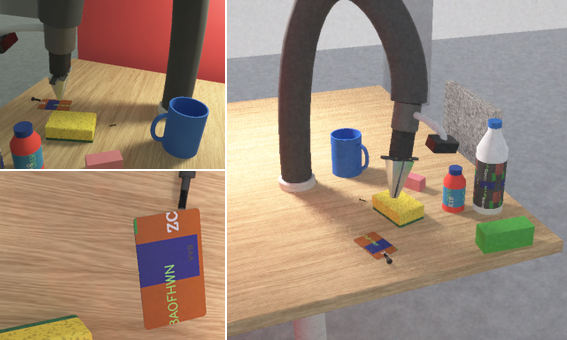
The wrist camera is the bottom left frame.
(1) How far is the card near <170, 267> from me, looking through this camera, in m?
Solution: Maybe 0.232 m.
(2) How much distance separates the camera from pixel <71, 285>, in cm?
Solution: That's 20.6 cm.
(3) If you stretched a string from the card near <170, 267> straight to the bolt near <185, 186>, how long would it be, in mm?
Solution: The distance is about 59 mm.
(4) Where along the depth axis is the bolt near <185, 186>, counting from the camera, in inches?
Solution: Somewhere near 8.7 in.
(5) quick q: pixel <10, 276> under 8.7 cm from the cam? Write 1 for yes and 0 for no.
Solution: 0
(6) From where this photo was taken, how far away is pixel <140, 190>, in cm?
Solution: Roughly 21.7 cm from the viewpoint.
